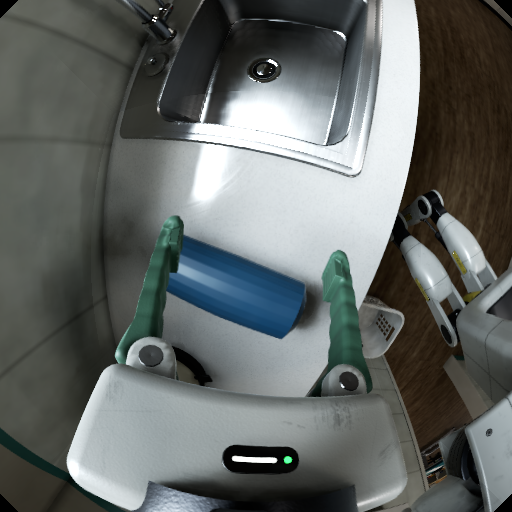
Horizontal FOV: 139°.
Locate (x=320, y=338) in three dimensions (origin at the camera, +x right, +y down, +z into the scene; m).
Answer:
(0.139, 0.178, 0.416)

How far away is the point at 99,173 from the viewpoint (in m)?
0.359

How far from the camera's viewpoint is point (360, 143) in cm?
28.9

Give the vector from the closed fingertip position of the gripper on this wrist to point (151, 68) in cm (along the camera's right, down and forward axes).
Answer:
(-22.6, -39.7, 10.7)

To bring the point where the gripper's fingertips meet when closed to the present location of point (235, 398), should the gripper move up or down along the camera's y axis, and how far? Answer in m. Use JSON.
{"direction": "down", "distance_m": 0.046}

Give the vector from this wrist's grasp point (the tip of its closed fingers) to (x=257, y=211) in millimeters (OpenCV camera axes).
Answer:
(2, -71, 182)

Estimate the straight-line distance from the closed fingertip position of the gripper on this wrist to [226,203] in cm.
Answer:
21.2

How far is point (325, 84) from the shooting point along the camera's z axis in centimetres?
39.4

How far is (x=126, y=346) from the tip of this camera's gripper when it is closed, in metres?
0.130

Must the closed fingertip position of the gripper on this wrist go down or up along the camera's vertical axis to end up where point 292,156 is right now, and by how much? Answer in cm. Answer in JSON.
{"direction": "up", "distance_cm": 15.8}

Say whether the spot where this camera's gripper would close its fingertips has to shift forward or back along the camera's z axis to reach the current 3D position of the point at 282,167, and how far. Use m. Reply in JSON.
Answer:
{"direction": "forward", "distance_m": 0.152}

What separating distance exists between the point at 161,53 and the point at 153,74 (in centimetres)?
5.8

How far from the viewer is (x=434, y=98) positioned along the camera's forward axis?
78.4 centimetres

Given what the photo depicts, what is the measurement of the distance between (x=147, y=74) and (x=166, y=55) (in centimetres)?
5.9

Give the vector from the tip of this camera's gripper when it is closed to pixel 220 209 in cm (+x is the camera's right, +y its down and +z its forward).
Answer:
(-6.4, -7.7, 19.2)

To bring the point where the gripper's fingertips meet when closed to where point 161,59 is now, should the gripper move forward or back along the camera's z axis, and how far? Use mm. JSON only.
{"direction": "forward", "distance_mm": 99}

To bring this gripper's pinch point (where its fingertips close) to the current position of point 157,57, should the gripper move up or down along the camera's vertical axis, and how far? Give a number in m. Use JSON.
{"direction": "up", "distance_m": 0.424}

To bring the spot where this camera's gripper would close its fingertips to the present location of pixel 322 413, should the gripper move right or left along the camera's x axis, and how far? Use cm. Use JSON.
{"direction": "right", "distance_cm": 1.9}

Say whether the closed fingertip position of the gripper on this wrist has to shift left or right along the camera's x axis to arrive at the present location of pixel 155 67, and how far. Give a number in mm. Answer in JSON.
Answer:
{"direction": "left", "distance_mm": 215}

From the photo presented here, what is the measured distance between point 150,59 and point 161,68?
0.036 meters
